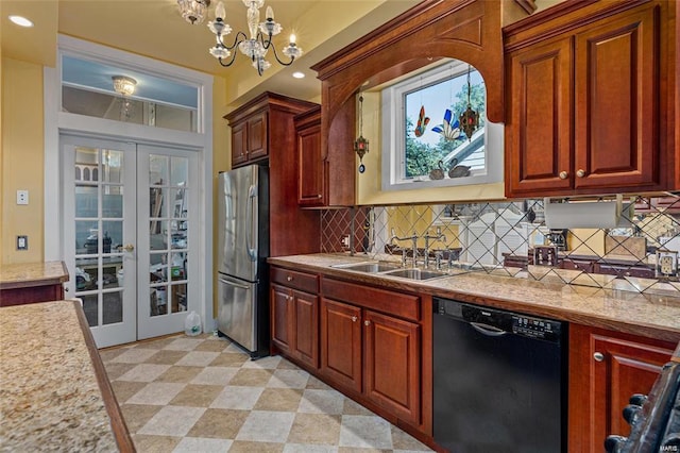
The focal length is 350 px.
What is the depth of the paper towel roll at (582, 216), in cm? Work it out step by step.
Edges: (544, 214), (620, 213)
Real span ≈ 37.1 cm
Apparent span = √((620 − 544)² + (214 − 213)²) = 76 px
Distance from the camera = focal length × real span / apparent span = 350 × 37.1 / 76 = 170.9 cm
